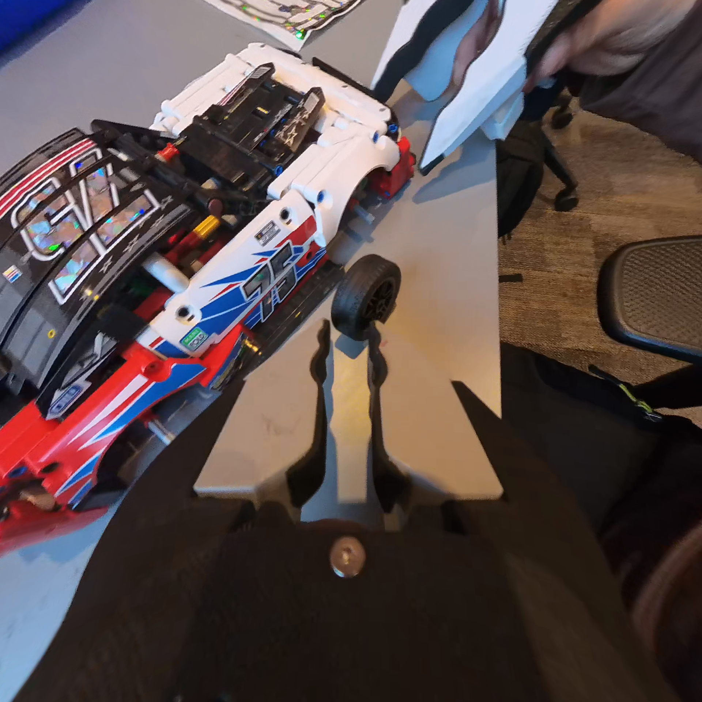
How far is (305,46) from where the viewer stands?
0.812 ft

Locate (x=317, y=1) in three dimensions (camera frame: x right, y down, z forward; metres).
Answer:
(-0.030, -0.313, 0.263)

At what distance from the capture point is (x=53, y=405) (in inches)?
4.12

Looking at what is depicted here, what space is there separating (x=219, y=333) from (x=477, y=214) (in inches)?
6.88

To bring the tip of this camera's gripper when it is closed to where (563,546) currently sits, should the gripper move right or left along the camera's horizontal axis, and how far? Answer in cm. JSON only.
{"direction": "right", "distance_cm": 4.0}

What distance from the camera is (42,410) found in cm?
10.3

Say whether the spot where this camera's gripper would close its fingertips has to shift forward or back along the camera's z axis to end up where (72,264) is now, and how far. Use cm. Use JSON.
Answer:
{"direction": "back", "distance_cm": 4.5}

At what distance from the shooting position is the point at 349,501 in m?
0.142

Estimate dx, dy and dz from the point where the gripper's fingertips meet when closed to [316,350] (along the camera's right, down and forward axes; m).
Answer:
(-0.013, 0.015, -0.043)

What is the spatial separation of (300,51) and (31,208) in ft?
0.816

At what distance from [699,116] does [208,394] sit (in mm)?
359

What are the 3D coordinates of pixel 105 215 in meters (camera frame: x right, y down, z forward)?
(-0.093, -0.051, 0.111)

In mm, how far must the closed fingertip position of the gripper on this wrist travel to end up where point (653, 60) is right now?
259

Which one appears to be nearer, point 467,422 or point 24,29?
point 467,422

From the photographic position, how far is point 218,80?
15.9cm

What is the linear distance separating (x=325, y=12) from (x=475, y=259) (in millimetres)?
270

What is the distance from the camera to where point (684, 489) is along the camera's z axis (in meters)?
0.198

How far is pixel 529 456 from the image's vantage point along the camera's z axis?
0.233 ft

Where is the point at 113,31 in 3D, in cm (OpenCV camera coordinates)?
(-20.7, -27.9, 25.7)

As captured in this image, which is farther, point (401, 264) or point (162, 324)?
point (401, 264)

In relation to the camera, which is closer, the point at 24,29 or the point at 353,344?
the point at 353,344

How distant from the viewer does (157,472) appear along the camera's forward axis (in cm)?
6.7

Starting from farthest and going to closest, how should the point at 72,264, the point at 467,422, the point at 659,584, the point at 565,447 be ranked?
the point at 565,447
the point at 659,584
the point at 72,264
the point at 467,422

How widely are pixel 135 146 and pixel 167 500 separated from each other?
0.138 metres

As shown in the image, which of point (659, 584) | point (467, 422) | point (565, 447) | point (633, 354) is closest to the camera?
point (467, 422)

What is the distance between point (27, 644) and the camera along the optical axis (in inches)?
4.98

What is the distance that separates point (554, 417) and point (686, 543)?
0.093 m
